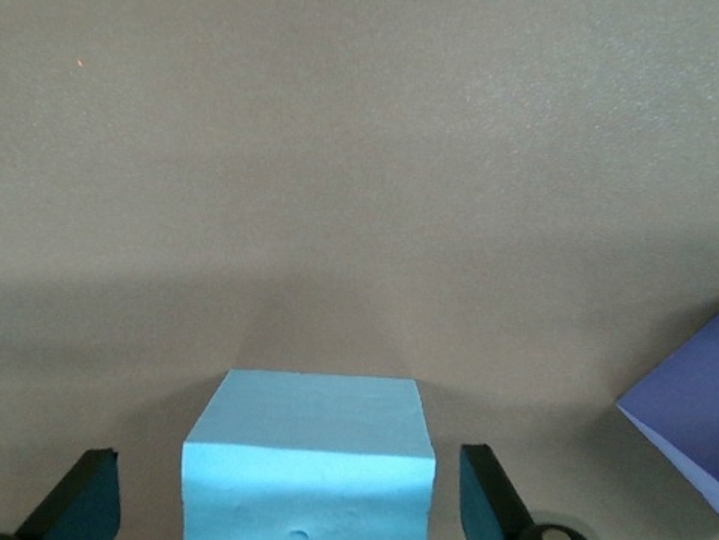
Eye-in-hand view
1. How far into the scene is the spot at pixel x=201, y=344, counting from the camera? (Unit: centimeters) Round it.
Somewhere near 19 centimeters.
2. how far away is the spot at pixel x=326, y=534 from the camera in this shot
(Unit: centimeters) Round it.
I'd say 14 centimeters.
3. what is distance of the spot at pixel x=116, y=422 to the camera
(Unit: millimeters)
Close to 194 millimeters.
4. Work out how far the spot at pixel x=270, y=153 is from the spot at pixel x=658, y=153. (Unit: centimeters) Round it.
It comes to 12 centimeters.
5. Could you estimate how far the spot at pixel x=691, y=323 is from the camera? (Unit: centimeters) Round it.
Roughly 19 centimeters from the viewpoint.
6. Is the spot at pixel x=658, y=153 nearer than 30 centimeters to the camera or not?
yes
